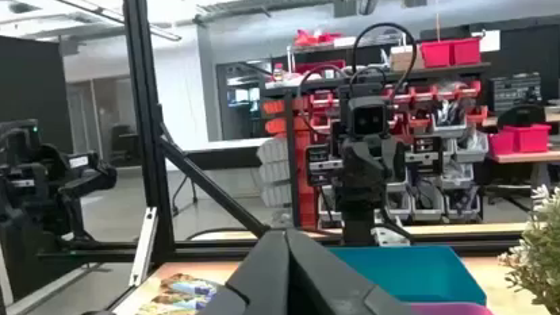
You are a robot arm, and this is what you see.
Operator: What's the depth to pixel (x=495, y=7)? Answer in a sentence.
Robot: Pixel (x=495, y=7) lies at roughly 14.1ft from the camera.
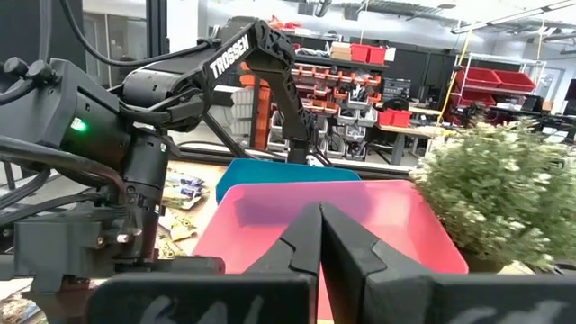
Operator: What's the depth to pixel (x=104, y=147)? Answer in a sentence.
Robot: Pixel (x=104, y=147) lies at roughly 0.7ft from the camera.
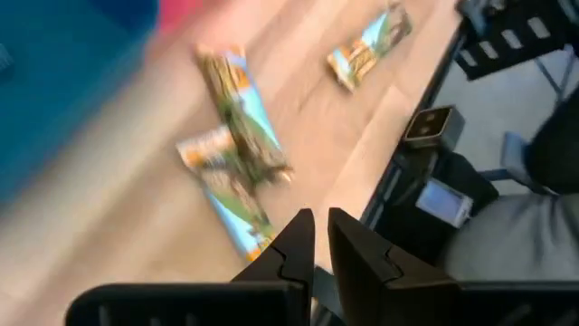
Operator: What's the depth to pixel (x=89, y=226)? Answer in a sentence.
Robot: Pixel (x=89, y=226) lies at roughly 0.6ft from the camera.
